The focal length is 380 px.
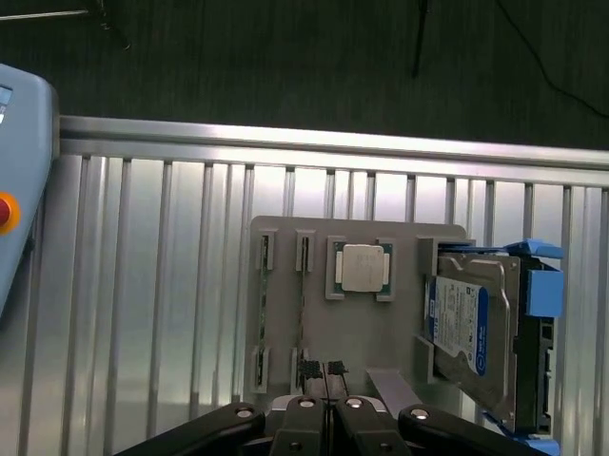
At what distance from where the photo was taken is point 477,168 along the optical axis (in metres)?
0.372

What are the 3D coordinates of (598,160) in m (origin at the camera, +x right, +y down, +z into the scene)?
(0.297, -0.073, 0.374)

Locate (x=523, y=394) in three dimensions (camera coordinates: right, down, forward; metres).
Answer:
(0.125, 0.093, 0.211)

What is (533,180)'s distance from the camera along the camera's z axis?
1.224 ft

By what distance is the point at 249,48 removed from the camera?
3.996ft

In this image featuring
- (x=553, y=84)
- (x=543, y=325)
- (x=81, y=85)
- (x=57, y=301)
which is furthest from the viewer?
(x=553, y=84)

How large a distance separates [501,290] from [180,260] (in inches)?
10.82

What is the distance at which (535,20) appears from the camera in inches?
50.42

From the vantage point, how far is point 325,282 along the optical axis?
348 millimetres

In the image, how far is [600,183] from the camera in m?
0.374

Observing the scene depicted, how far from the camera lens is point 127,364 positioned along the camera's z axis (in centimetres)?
35.6

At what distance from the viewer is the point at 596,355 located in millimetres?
372

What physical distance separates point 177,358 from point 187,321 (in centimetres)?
3.7

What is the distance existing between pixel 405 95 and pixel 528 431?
1190 mm

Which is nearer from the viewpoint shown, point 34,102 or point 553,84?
point 34,102

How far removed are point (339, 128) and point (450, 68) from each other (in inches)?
17.13

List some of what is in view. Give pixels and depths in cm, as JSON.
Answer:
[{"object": "hard drive", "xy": [472, 328], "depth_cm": 26.0}, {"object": "grey holder", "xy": [381, 332], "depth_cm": 35.6}]

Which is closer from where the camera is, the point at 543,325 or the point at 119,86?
the point at 543,325
